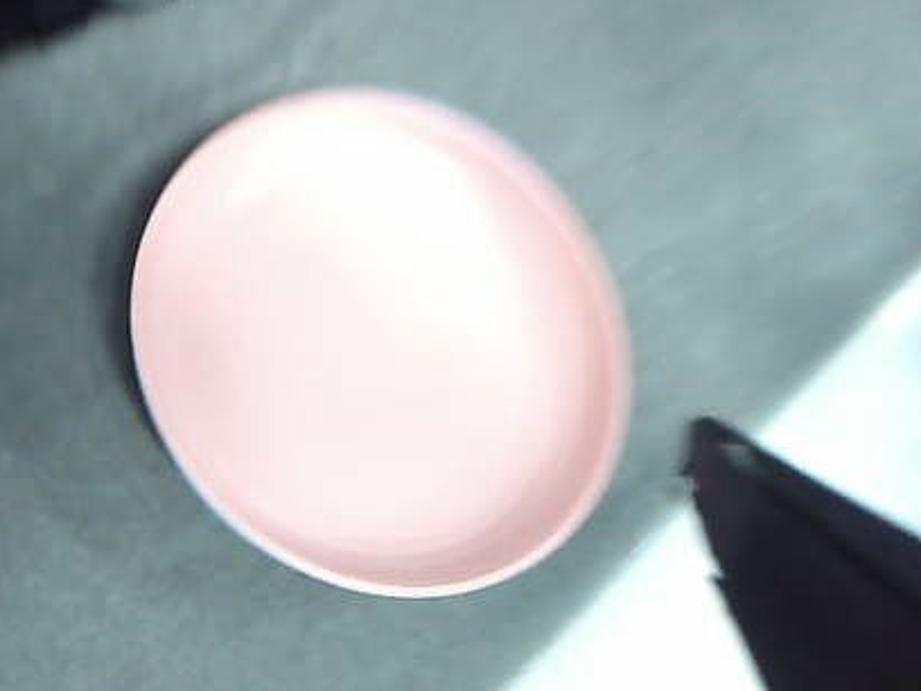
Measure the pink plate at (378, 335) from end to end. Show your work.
Real size ≈ 20.3 cm
Endpoints: (228, 124), (531, 563)
Size in pixels = √((531 - 228)² + (563 - 124)²) = 533 px
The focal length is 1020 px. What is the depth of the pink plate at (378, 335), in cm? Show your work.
Distance from the camera = focal length · real size / size in pixels = 1020 · 20.3 / 533 = 38.8 cm
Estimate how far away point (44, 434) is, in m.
0.376
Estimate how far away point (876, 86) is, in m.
0.573
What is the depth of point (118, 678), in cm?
35.1
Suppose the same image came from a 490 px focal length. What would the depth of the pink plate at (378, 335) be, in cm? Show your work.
Distance from the camera = focal length · real size / size in pixels = 490 · 20.3 / 533 = 18.7 cm
